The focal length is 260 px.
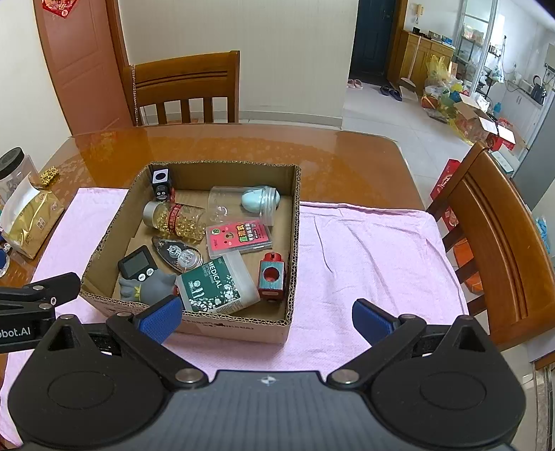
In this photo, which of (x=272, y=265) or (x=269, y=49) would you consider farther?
(x=269, y=49)

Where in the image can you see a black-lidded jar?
[10,168]

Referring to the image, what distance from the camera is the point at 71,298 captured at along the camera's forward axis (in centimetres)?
13.0

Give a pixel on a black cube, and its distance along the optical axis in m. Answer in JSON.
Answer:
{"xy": [161, 183], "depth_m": 0.374}

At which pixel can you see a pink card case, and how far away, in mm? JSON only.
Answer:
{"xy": [239, 235], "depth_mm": 357}

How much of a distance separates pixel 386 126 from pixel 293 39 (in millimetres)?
1179

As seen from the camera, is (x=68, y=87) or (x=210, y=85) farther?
(x=68, y=87)

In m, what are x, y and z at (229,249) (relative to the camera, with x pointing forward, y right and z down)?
(0.341, -0.063, 0.031)

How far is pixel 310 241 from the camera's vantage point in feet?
1.280

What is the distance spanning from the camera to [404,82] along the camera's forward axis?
286.7cm

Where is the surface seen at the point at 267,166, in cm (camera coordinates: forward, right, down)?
(39.4, -1.4, -8.9)

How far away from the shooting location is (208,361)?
0.273m

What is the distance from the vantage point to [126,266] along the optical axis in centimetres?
32.0

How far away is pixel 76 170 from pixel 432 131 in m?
2.894

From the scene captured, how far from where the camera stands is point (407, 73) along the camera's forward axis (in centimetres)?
279.2

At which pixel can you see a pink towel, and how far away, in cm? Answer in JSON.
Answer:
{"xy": [366, 257], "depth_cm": 37.4}

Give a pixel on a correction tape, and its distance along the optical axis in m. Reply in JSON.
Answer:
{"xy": [178, 255], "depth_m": 0.332}

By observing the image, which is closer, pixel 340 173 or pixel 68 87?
pixel 340 173

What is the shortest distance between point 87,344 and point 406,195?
52.6 centimetres

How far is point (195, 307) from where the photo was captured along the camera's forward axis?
0.263 m

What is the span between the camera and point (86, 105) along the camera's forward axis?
134.2cm

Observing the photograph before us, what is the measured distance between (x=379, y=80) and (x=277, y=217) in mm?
3657

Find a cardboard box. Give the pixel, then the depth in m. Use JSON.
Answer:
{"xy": [294, 221], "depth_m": 0.320}
